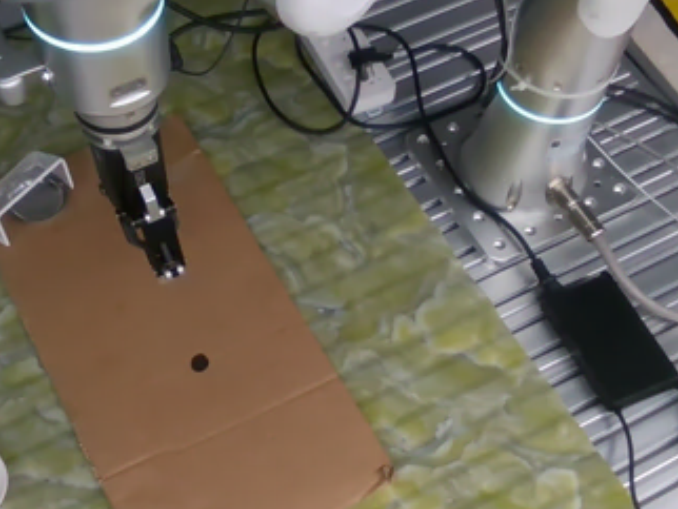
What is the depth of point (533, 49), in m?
1.012
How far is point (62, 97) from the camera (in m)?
0.740
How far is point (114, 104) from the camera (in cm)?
73.1
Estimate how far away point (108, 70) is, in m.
0.699
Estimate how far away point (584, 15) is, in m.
0.943
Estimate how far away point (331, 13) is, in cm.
64.0
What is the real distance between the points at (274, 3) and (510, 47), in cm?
48.9
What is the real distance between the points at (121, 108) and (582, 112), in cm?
57.0
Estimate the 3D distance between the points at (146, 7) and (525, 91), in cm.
52.5
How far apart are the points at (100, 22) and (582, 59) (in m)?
0.549
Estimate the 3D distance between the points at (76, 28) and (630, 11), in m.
0.570
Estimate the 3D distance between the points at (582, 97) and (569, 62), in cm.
6.1
